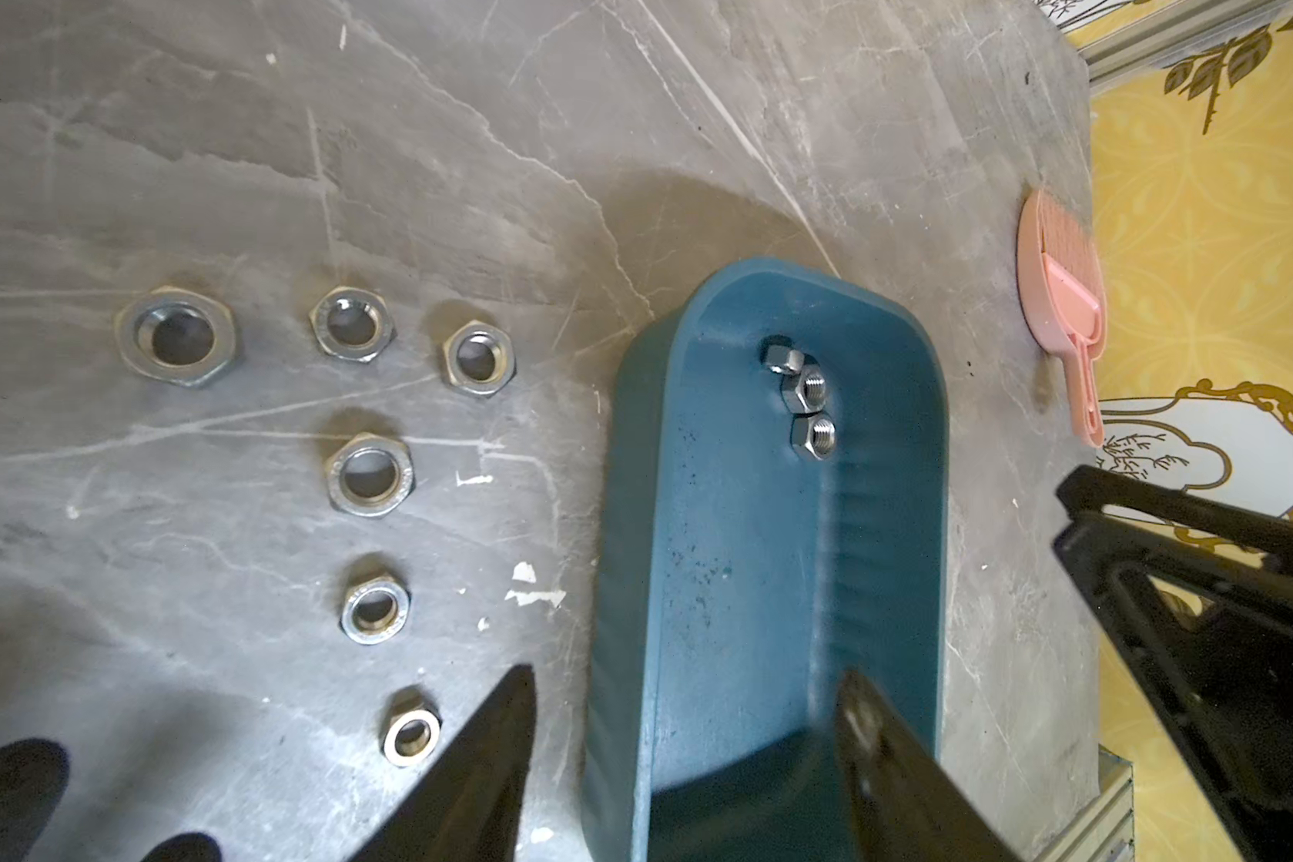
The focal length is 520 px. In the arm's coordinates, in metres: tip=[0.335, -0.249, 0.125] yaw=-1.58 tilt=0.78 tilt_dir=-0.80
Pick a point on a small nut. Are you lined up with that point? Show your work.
Small nut: at (480, 348)
Where the gripper would land if lowered straight down: (492, 560)
Offset right in the image: about -0.007 m
Offset up in the image: about 0.074 m
Image right, in the arm's axes = (cos(yaw), sin(yaw)) = (cos(-1.58), sin(-1.58)) = (-0.009, -1.000)
Image up, in the arm's axes = (-sin(yaw), cos(yaw)) = (1.000, -0.009)
Move = offset right * image right + offset up * image up = -0.007 * (-0.009, -1.000) + 0.074 * (1.000, -0.009) = (0.074, 0.006) m
Goal = tip + move = (0.335, -0.249) + (0.074, 0.006) = (0.409, -0.243) m
Distance to move = sqrt(0.074^2 + 0.006^2) = 0.074 m
Lined up (within 0.02 m)? 0.074 >= 0.02, so no
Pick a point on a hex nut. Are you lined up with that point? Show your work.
Hex nut: at (352, 313)
Where the gripper would land if lowered straight down: (492, 560)
Offset right in the image: about -0.047 m
Offset up in the image: about 0.082 m
Image right, in the arm's axes = (cos(yaw), sin(yaw)) = (cos(-1.58), sin(-1.58)) = (-0.009, -1.000)
Image up, in the arm's axes = (-sin(yaw), cos(yaw)) = (1.000, -0.009)
Move = offset right * image right + offset up * image up = -0.047 * (-0.009, -1.000) + 0.082 * (1.000, -0.009) = (0.082, 0.046) m
Goal = tip + move = (0.335, -0.249) + (0.082, 0.046) = (0.417, -0.203) m
Distance to move = sqrt(0.082^2 + 0.046^2) = 0.094 m
Lined up (within 0.02 m)? 0.094 >= 0.02, so no
